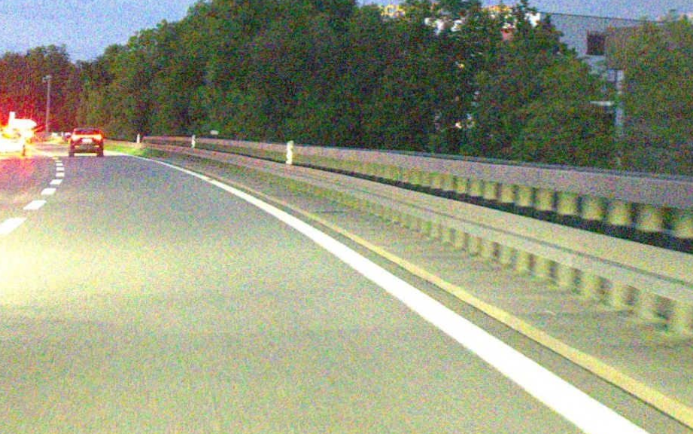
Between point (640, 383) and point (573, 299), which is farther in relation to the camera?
point (573, 299)

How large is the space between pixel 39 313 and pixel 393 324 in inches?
121

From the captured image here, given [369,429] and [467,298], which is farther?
[467,298]

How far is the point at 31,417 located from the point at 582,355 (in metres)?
4.57

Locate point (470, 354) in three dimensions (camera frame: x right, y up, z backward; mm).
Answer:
(804, -884, -16789)

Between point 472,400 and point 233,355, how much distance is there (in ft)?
10.2

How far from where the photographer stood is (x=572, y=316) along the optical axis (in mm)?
18729

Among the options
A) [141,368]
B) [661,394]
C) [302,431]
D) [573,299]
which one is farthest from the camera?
[573,299]

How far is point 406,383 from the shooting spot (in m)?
15.0

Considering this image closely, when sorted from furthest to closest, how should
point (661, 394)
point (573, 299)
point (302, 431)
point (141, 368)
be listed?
point (573, 299), point (141, 368), point (661, 394), point (302, 431)

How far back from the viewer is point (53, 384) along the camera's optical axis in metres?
14.8

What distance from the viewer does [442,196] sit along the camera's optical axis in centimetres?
3249

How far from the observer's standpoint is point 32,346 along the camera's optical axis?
17282mm

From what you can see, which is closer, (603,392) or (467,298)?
(603,392)

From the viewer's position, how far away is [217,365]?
16096 mm

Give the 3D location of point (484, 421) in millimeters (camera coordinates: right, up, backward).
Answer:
(695, -1026, -13135)

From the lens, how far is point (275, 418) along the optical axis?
13222mm

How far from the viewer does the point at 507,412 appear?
529 inches

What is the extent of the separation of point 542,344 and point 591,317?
1566 mm

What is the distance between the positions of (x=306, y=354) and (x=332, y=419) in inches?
139

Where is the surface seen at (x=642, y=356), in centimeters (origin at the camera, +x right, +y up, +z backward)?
(179, -83, -1574)

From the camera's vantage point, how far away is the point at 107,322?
19.5 meters

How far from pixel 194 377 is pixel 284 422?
2292 mm
